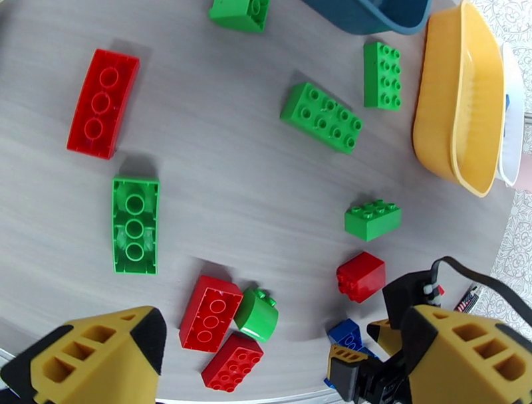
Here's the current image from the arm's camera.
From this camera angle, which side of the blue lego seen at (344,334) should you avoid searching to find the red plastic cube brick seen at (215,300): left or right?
Right.
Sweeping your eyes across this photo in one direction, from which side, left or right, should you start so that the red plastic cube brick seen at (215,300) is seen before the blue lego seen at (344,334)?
Left.
